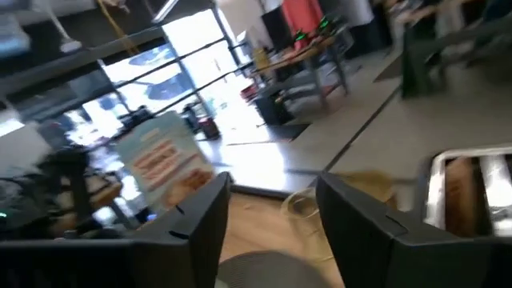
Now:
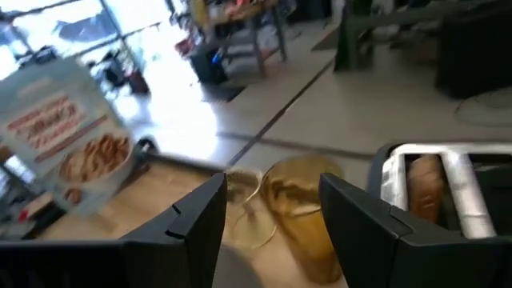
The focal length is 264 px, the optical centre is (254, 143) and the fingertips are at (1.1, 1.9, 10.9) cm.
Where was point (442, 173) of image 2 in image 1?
[478, 173]
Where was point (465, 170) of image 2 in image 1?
[501, 171]
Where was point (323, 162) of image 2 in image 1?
[379, 183]
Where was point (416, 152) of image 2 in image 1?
[456, 156]
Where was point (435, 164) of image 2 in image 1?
[470, 166]
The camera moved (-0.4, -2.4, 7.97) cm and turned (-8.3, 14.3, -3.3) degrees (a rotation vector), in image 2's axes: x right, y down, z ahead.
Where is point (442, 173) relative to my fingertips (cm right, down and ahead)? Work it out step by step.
In image 1: (478, 173)
Lens distortion: small
With the camera's turn undone = (478, 173) rotated by (8.3, -14.3, 3.3) degrees = (381, 142)
Disparity in x = 381 - 442 = -61 px
Pixels from centre = 381 - 254 = 127 px
Depth = (focal length * move right - pixels from centre * move ahead) / disparity = (264 * (-0.4) - 127 * 7.97) / (-61) = (-105.6 - 1012.19) / (-61) = -1117.79 / (-61) = 18.3 cm
Right of the camera: about 13.2 cm
Down from the camera: about 2.1 cm
Offset = (right, down, depth) - fingertips = (13.2, 2.1, 18.3) - (1.1, 1.9, 10.9) = (12.1, 0.2, 7.4) cm
Would closing now pinch that exact spot? no
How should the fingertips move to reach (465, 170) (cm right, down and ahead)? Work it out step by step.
In image 1: (501, 171)
Lens distortion: small
With the camera's turn undone = (501, 171) rotated by (8.3, -14.3, 3.3) degrees = (397, 141)
Disparity in x = 397 - 465 = -68 px
Pixels from centre = 397 - 254 = 143 px
Depth = (focal length * move right - pixels from centre * move ahead) / disparity = (264 * (-0.4) - 143 * 7.97) / (-68) = (-105.6 - 1139.71) / (-68) = -1245.31 / (-68) = 18.3 cm
Right of the camera: about 14.8 cm
Down from the camera: about 1.9 cm
Offset = (right, down, depth) - fingertips = (14.8, 1.9, 18.3) - (1.1, 1.9, 10.9) = (13.7, 0.0, 7.4) cm
Would closing now pinch that exact spot? no
